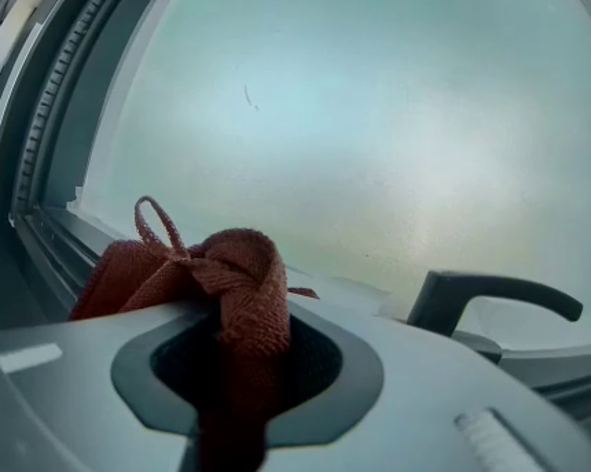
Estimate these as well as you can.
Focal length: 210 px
Need depth of the surface at (217, 207) from the camera.
1. 6.1 inches
2. 3.1 inches
Answer: 1. 6.1 inches
Measured from the camera, is the surface at (123, 305) farther than the surface at (238, 188)?
1. No
2. Yes
Answer: 1. No
between the surface at (136, 54) and the surface at (417, 172) which is further from camera
1. the surface at (417, 172)
2. the surface at (136, 54)
Answer: 2. the surface at (136, 54)
Guess how far the surface at (127, 115) is from the lens.
1. 10.7 inches
2. 6.5 inches
3. 17.4 inches
Answer: 2. 6.5 inches
Distance of the surface at (90, 236) from the lens?
1. 5.7 inches
2. 3.4 inches
Answer: 1. 5.7 inches
